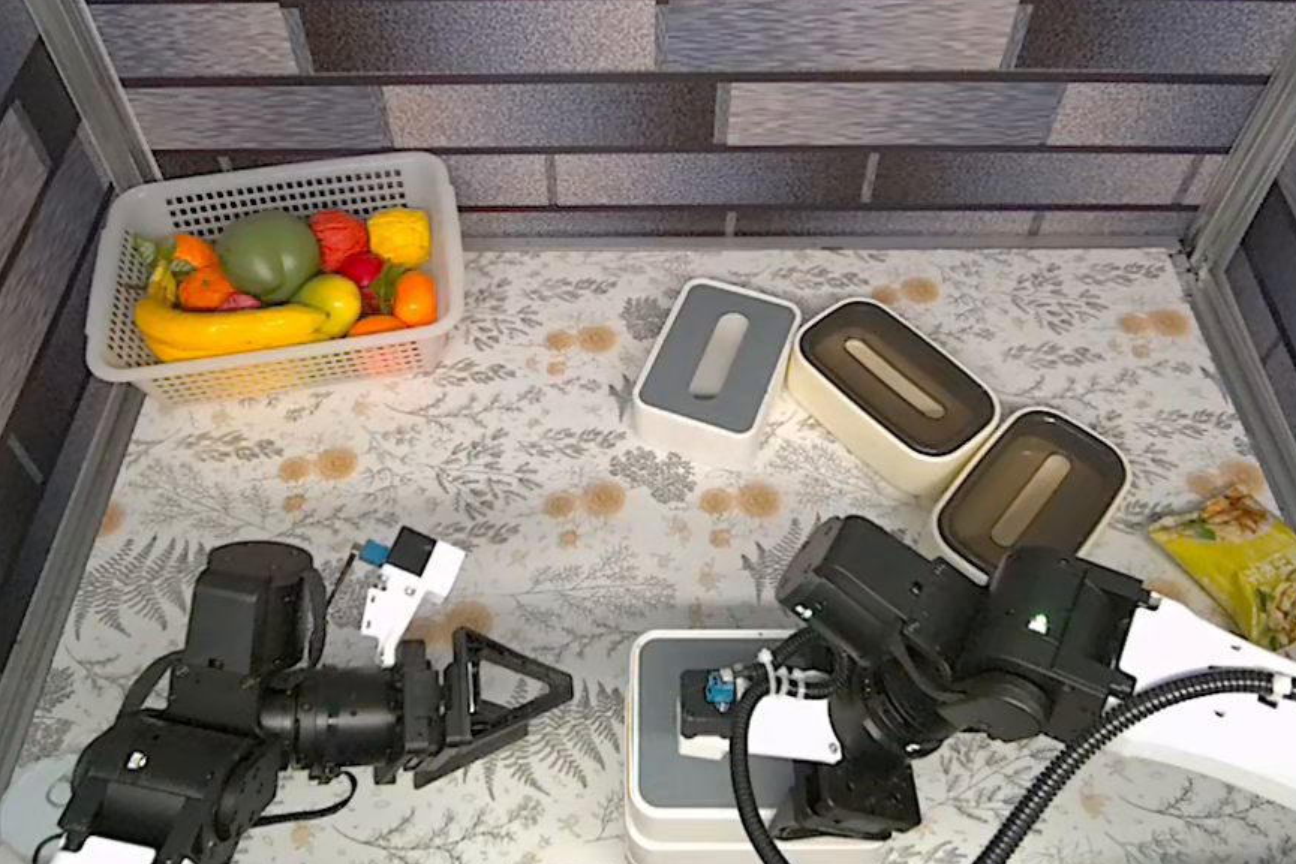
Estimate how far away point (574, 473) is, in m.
1.042
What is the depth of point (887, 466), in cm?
100.6
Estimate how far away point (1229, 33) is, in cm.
107.5
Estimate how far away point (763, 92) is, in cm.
112.6
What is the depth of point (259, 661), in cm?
58.6
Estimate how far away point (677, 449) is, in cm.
105.3
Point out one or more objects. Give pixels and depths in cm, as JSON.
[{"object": "green toy apple", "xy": [328, 291], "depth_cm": 108.4}, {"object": "orange toy fruit", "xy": [414, 300], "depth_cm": 111.8}, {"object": "white plastic basket", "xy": [210, 280], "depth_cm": 112.0}, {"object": "yellow toy banana", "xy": [167, 330], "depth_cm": 102.0}, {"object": "yellow toy pepper", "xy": [405, 237], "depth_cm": 116.7}, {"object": "red toy fruit", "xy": [340, 238], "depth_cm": 114.5}]
